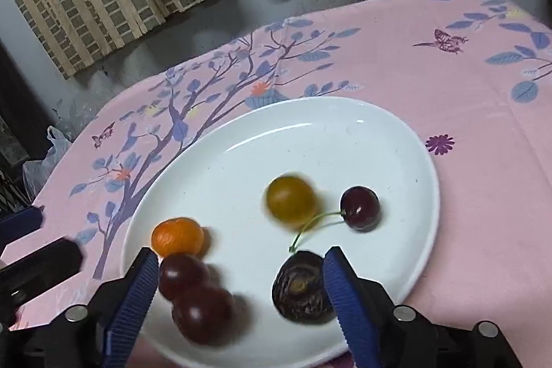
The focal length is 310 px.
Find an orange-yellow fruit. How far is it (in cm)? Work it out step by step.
Position in the image: (180, 234)
Edges: (151, 238), (204, 236)
Apparent span = √((204 - 151)² + (238 - 236)²) = 53 px
Physical span ≈ 4.3 cm
Distance from the camera = focal length · physical span / apparent span = 310 · 4.3 / 53 = 25.2 cm
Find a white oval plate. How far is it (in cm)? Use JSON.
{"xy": [342, 143], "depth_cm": 26.3}
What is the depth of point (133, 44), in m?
1.10
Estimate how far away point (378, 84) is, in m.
0.31
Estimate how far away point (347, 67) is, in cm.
36.3
